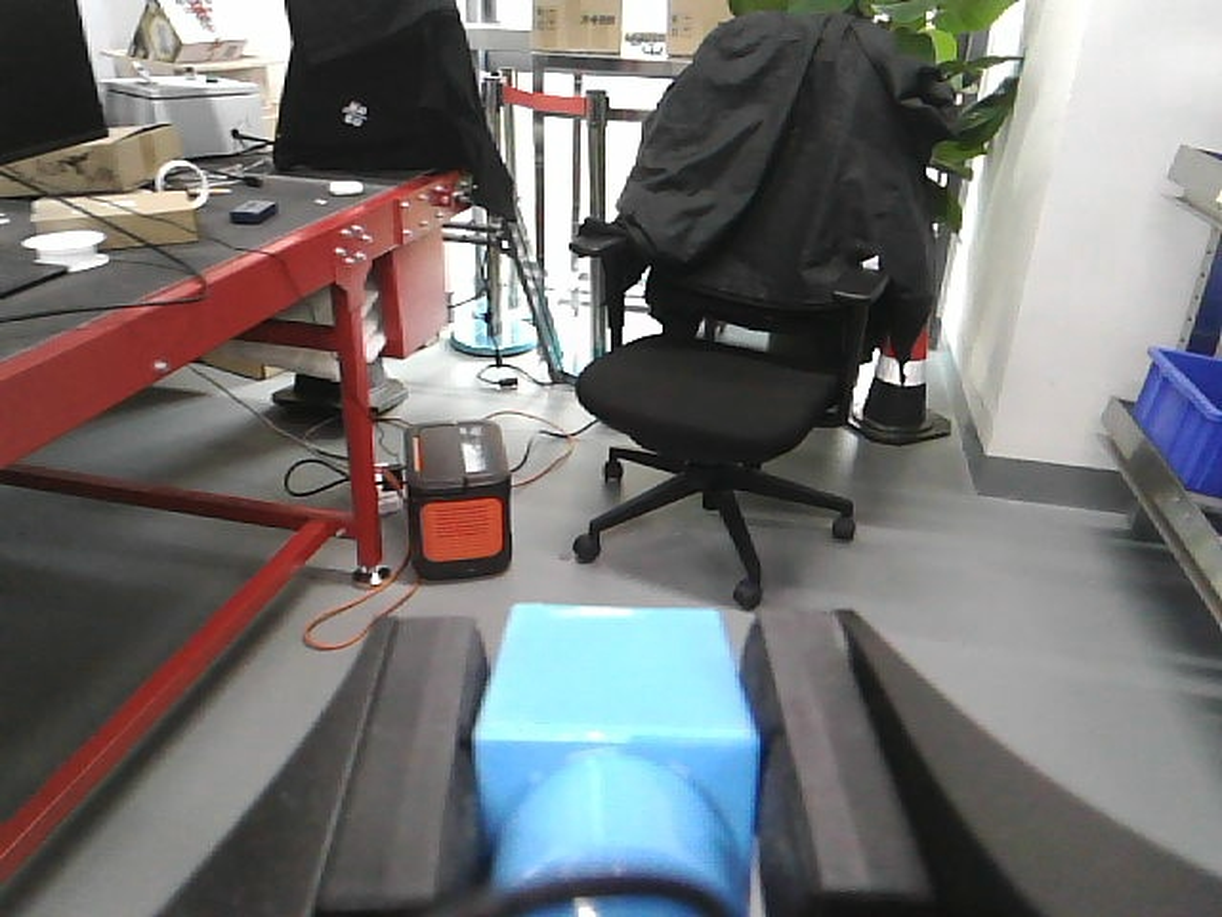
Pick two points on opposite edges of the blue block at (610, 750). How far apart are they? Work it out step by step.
Physical span ≈ 2.7 cm
Opposite edges: (473, 738), (759, 764)
Span in pixels = sqrt((759 - 473)^2 + (764 - 738)^2) = 287 px
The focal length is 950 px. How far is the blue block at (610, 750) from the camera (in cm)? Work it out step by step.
Depth = focal length * physical span / span in pixels = 950 * 2.7 / 287 = 8.9 cm
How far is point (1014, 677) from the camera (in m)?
1.785
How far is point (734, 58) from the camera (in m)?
2.057
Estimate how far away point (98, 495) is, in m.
2.102
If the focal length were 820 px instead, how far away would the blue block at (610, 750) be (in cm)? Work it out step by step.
Depth = focal length * physical span / span in pixels = 820 * 2.7 / 287 = 7.7 cm
